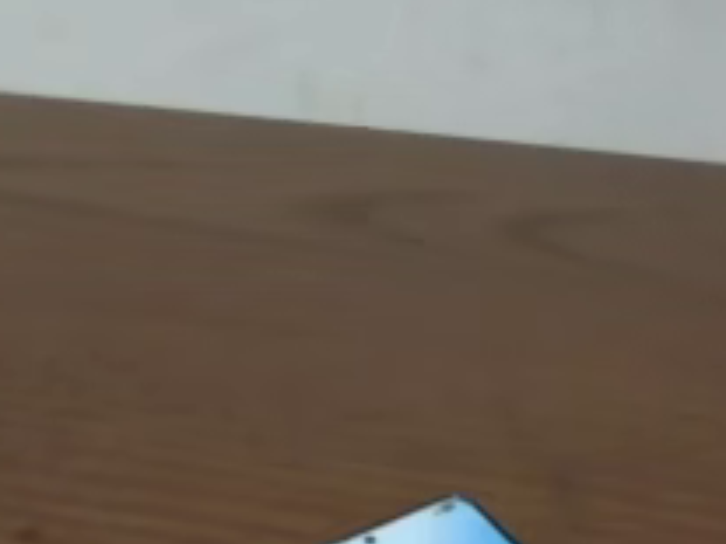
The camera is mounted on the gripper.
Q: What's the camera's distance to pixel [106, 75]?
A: Around 61.3 cm.
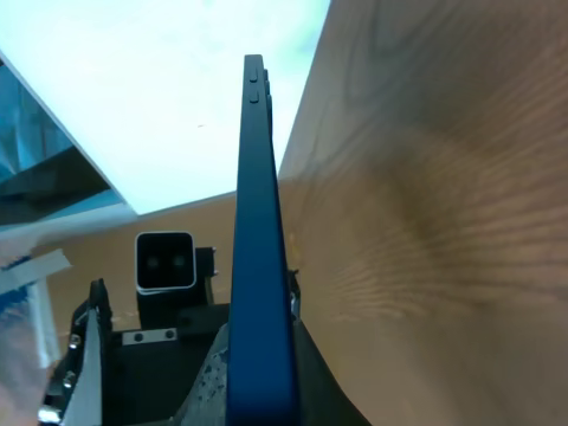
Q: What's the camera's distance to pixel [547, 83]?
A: Around 22.1 cm.
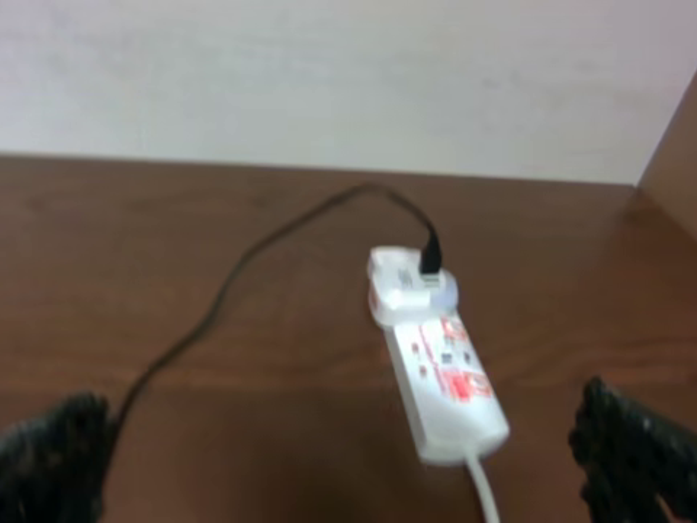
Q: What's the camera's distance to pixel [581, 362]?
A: Around 41.5 cm.
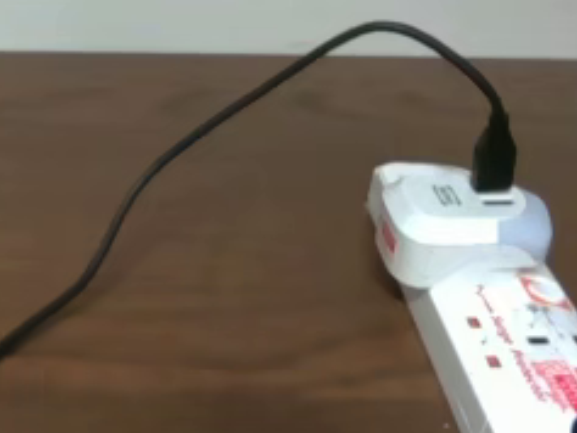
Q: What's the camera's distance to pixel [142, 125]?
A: Around 50.4 cm.
